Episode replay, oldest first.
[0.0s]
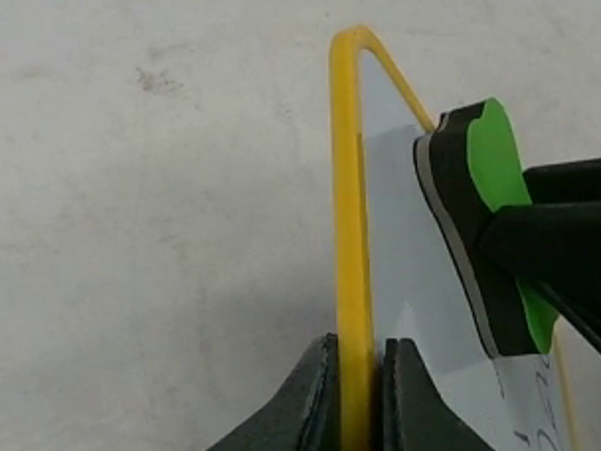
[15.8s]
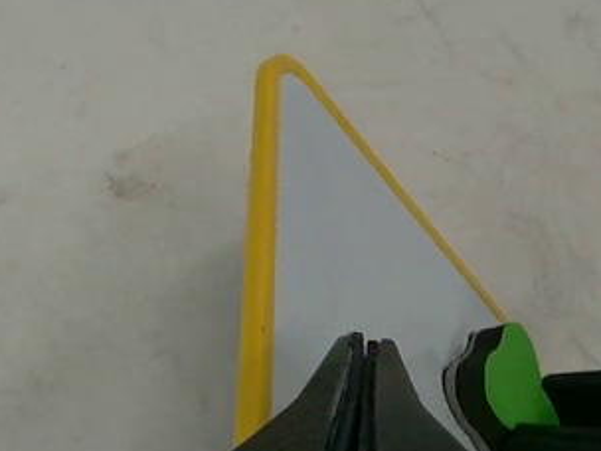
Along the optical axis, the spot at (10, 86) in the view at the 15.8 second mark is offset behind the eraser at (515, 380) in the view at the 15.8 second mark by 102mm.
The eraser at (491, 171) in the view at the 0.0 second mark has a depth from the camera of 204mm.
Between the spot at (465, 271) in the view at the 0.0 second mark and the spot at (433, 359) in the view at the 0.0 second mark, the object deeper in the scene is the spot at (465, 271) in the view at the 0.0 second mark.
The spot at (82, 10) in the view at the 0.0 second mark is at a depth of 350mm.
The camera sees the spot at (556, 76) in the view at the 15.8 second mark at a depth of 484mm.
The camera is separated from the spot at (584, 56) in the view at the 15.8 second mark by 506mm.
